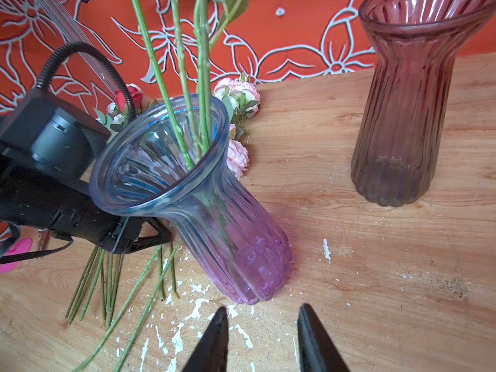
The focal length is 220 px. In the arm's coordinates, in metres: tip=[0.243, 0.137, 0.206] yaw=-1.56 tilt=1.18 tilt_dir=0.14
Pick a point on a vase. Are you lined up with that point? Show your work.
Vase: at (418, 30)
Going straight down, the gripper lands at: (320, 360)
Offset right in the picture ≈ 0.116 m
Offset up in the picture ≈ 0.157 m
Picture right, in the arm's axes = (cos(yaw), sin(yaw)) = (cos(-1.56), sin(-1.56)) = (0.011, -1.000)
Picture up, in the arm's axes = (-sin(yaw), cos(yaw)) = (1.000, 0.011)
Move = offset right * picture right + offset up * picture up = 0.116 * (0.011, -1.000) + 0.157 * (1.000, 0.011) = (0.158, -0.114) m
New position = tip + move = (0.243, 0.137) + (0.158, -0.114) = (0.401, 0.023) m
Distance to move = sqrt(0.158^2 + (-0.114)^2) = 0.195 m
Lined up (within 0.02 m)? 0.195 >= 0.02, so no
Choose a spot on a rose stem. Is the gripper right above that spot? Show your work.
Rose stem: at (141, 321)
Going straight down, the gripper lands at: (320, 360)
Offset right in the picture ≈ -0.247 m
Offset up in the picture ≈ 0.046 m
Picture right, in the arm's axes = (cos(yaw), sin(yaw)) = (cos(-1.56), sin(-1.56)) = (0.011, -1.000)
Picture up, in the arm's axes = (-sin(yaw), cos(yaw)) = (1.000, 0.011)
Move = offset right * picture right + offset up * picture up = -0.247 * (0.011, -1.000) + 0.046 * (1.000, 0.011) = (0.043, 0.248) m
New position = tip + move = (0.243, 0.137) + (0.043, 0.248) = (0.286, 0.385) m
Distance to move = sqrt(0.043^2 + 0.248^2) = 0.252 m
Lined up (within 0.02 m)? 0.252 >= 0.02, so no
